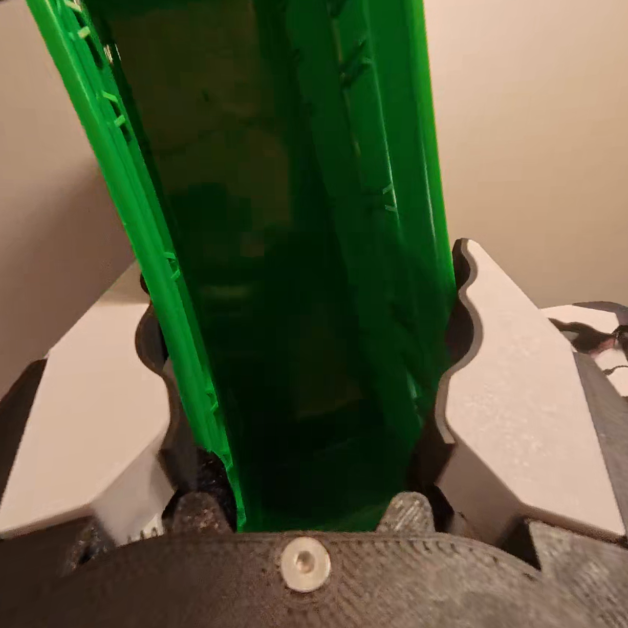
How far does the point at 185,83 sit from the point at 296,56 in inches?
2.05

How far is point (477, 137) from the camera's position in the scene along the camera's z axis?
0.423m

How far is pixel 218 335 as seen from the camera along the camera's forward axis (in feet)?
0.701

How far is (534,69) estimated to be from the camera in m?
0.426

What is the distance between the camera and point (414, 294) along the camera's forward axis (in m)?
0.144

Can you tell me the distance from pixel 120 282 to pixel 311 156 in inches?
4.81

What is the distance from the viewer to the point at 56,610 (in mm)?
48

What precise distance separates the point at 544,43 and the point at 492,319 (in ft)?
1.577

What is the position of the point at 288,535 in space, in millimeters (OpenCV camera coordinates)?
(-3, 28, 56)

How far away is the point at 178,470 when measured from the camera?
0.245 feet

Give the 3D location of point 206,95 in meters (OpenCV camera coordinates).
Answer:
(-0.050, -0.102, 0.182)

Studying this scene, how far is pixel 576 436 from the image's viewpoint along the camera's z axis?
0.073 meters

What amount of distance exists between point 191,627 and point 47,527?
0.027 meters

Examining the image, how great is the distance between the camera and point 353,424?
24.0 cm

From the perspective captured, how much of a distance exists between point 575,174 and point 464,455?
1.646ft

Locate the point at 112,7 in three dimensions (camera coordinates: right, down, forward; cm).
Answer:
(-8.7, -13.3, 16.6)

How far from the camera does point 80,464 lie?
67 millimetres
